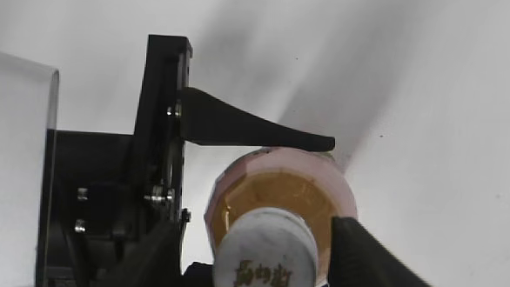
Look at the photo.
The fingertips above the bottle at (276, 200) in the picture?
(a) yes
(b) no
(b) no
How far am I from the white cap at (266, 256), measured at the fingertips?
0.6 cm
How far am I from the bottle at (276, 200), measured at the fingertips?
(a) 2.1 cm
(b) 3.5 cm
(b) 3.5 cm
